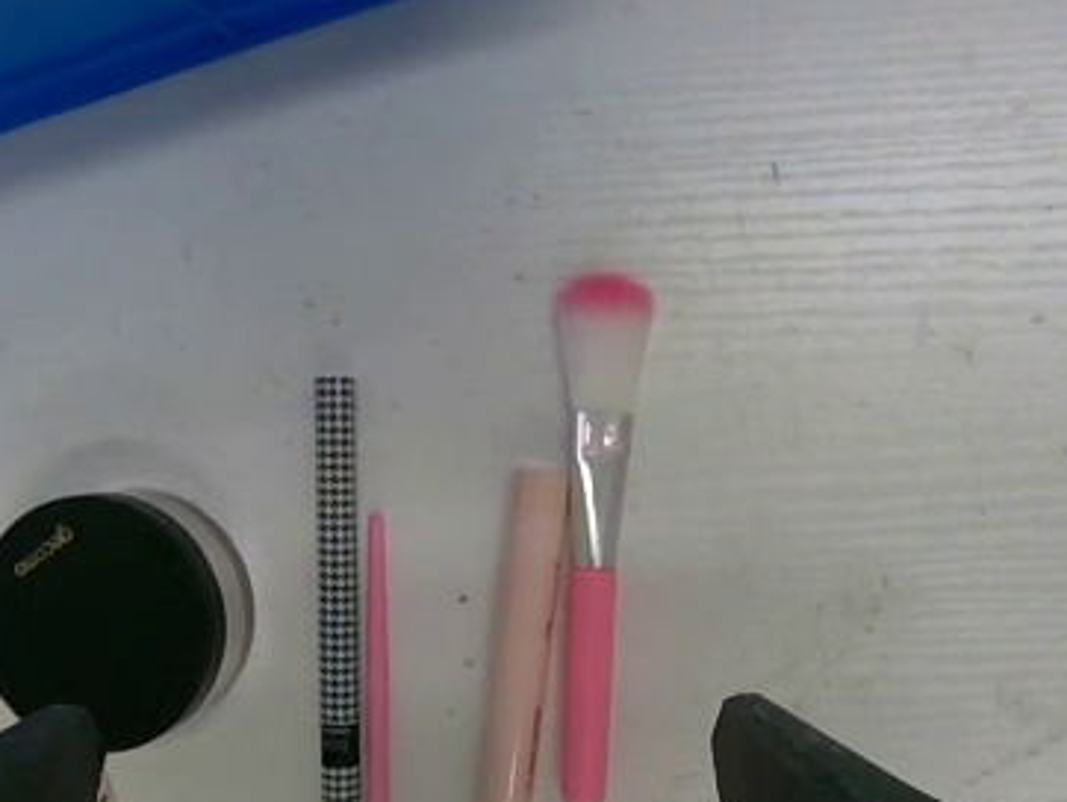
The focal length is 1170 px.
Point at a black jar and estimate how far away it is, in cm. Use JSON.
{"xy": [101, 623], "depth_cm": 27.4}
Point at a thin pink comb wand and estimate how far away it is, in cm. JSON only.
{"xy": [378, 697], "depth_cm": 28.5}
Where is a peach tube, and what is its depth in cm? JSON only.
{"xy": [514, 726], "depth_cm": 27.5}
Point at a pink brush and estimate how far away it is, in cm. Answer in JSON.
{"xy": [593, 549], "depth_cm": 26.7}
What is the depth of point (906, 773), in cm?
26.2
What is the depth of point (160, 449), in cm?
29.3
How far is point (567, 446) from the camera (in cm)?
27.0
